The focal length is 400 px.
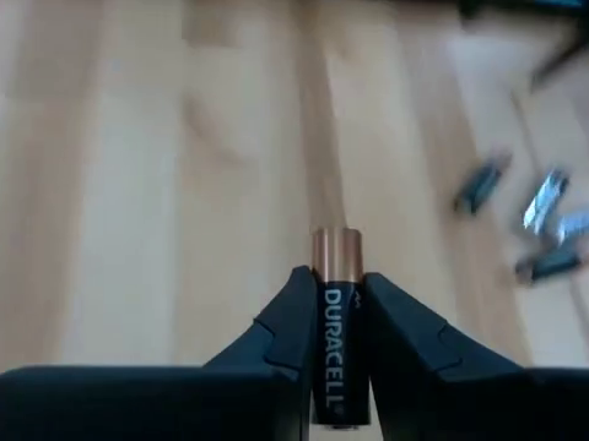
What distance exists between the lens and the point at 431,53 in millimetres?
240

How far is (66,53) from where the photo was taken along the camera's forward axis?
198 millimetres

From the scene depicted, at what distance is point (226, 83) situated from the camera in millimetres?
207

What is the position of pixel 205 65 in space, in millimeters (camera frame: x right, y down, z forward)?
(-46, -81, 209)

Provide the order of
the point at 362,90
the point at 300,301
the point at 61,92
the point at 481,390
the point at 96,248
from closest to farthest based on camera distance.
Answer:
1. the point at 481,390
2. the point at 300,301
3. the point at 96,248
4. the point at 61,92
5. the point at 362,90

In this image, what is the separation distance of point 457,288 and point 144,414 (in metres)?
0.18

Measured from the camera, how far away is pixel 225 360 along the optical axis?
0.06 metres

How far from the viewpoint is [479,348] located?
0.06 metres

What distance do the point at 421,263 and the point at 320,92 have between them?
0.344ft

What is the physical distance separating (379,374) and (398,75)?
192 millimetres

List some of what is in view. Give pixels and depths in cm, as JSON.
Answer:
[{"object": "copper-topped battery", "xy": [335, 331], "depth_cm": 8.7}]

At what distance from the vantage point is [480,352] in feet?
0.21

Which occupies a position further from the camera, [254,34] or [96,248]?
[254,34]

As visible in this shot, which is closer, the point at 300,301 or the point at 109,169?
the point at 300,301

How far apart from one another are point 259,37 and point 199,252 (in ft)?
0.42

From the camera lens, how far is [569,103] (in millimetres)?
246

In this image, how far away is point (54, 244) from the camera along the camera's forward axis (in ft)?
0.54

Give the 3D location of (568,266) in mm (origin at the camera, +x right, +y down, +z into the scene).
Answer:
(144, 24, 203)
